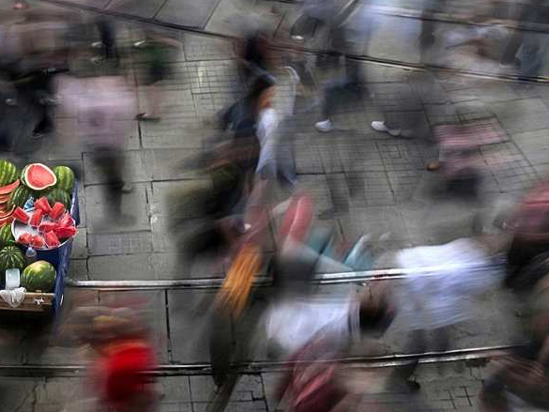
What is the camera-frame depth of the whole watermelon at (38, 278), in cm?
683.2
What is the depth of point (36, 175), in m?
7.379
